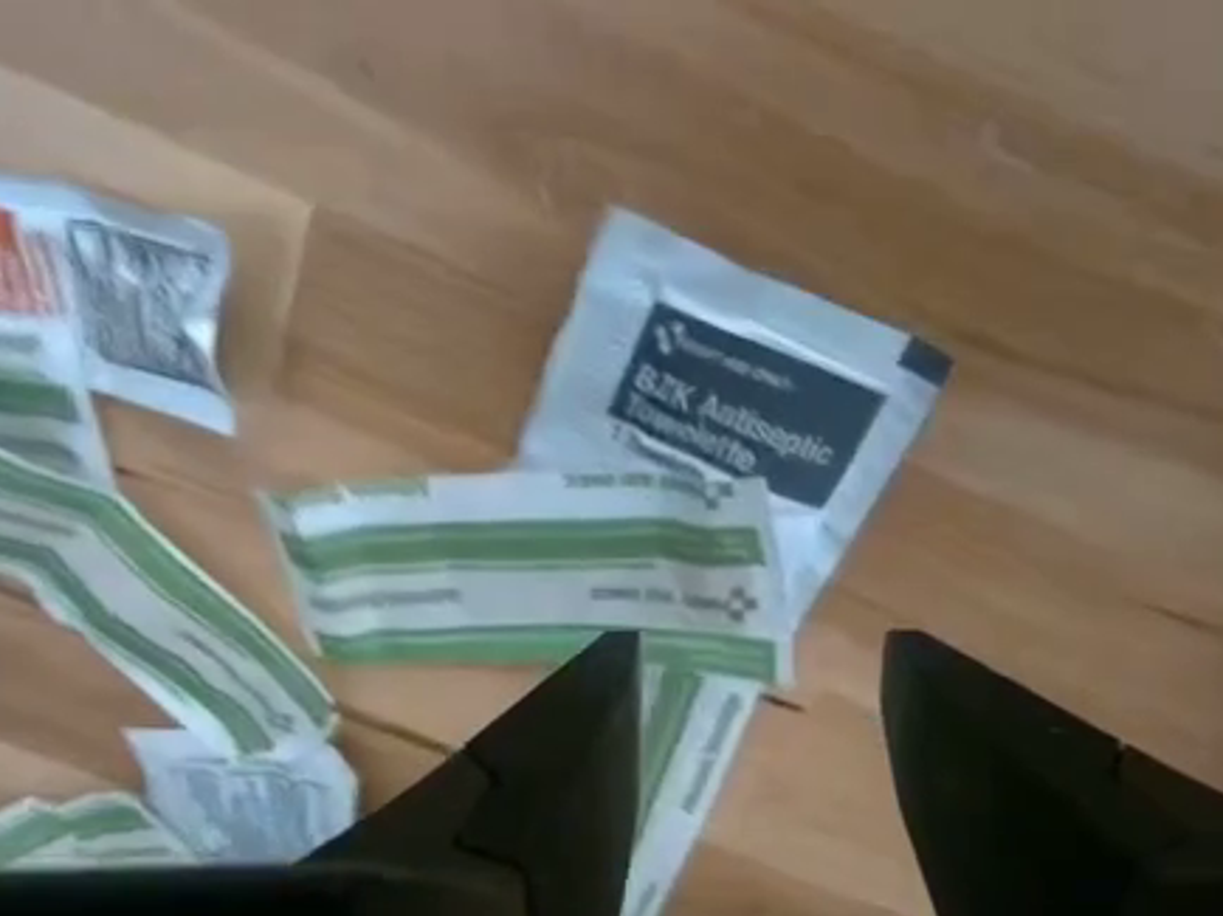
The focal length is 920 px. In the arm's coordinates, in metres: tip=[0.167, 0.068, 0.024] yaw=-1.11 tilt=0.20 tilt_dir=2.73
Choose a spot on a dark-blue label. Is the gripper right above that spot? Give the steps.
Dark-blue label: pixel (736, 404)
Going straight down, the gripper lands at: (794, 531)
Gap right in the image ≈ -0.009 m
Gap up in the image ≈ 0.020 m
Image right, in the arm's axes = (cos(yaw), sin(yaw)) = (cos(-1.11), sin(-1.11)) = (0.445, -0.896)
Image up, in the arm's axes = (-sin(yaw), cos(yaw)) = (0.896, 0.445)
Move = gap right * image right + gap up * image up = -0.009 * (0.445, -0.896) + 0.020 * (0.896, 0.445) = (0.014, 0.017) m
Goal = tip + move = (0.167, 0.068) + (0.014, 0.017) = (0.181, 0.085) m
Length of the move = sqrt(0.014^2 + 0.017^2) = 0.022 m
Lined up (within 0.02 m)? 0.022 >= 0.02, so no
